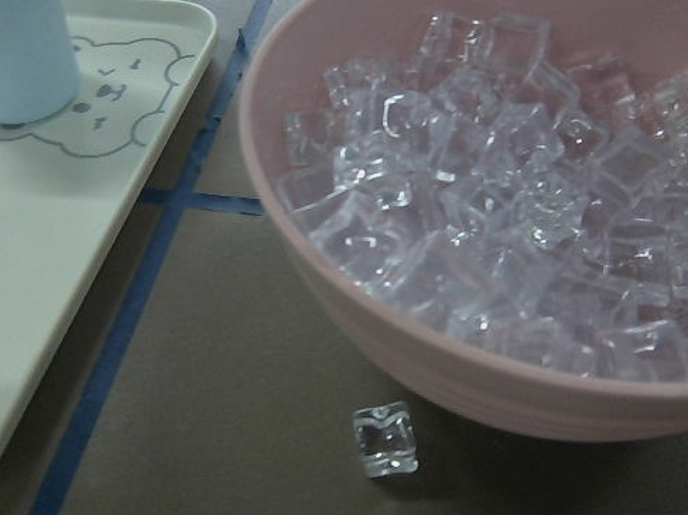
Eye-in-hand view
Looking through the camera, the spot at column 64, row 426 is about 23.6 centimeters away.
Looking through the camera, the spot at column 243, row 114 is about 19.1 centimeters away.
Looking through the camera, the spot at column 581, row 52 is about 27.5 centimeters away.
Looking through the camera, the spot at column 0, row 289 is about 27.4 centimeters away.
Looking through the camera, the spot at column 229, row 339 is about 25.7 centimeters away.
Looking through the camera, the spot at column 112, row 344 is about 25.7 centimeters away.
